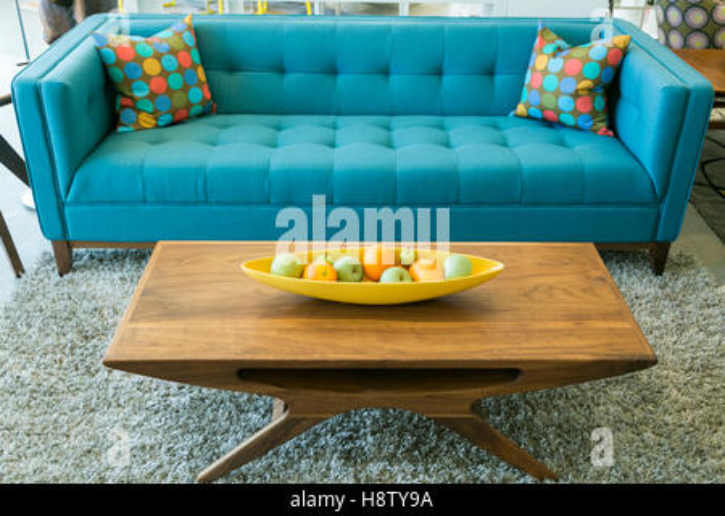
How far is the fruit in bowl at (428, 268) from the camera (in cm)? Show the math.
Edges: (408, 269), (443, 269)
Actual size: about 7.9 cm
Size in the image = 443 - 408 = 35 px
Focal length: about 700 px
Distance = focal length * actual size / size in the image = 700 * 7.9 / 35 = 158.0 cm
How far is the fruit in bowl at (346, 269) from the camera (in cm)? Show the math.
Edges: (333, 267), (362, 267)
Actual size: about 6.7 cm
Size in the image = 362 - 333 = 29 px
Distance = focal length * actual size / size in the image = 700 * 6.7 / 29 = 161.7 cm
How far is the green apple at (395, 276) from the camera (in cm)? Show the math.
Edges: (379, 279), (412, 278)
Actual size: about 7.4 cm
Size in the image = sqrt((412 - 379)^2 + (279 - 278)^2) = 33 px
Distance = focal length * actual size / size in the image = 700 * 7.4 / 33 = 157.0 cm
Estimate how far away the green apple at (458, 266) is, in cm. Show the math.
Edges: (443, 266), (472, 266)
Actual size: about 6.8 cm
Size in the image = 472 - 443 = 29 px
Distance = focal length * actual size / size in the image = 700 * 6.8 / 29 = 164.1 cm
